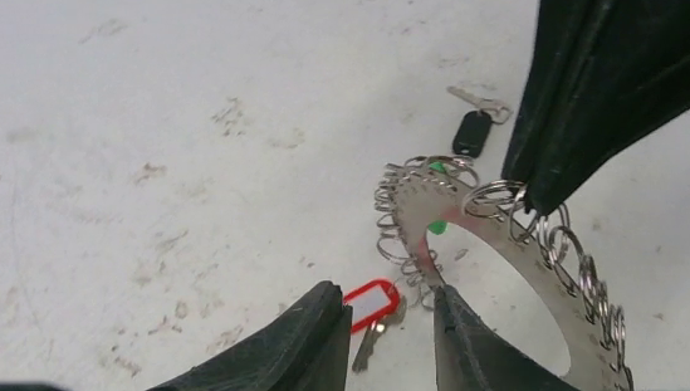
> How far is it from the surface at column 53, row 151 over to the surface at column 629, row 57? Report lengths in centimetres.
36.5cm.
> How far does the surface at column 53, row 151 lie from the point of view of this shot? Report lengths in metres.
0.384m.
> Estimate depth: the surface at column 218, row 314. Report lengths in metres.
0.310m.
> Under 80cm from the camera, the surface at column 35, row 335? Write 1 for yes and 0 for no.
1
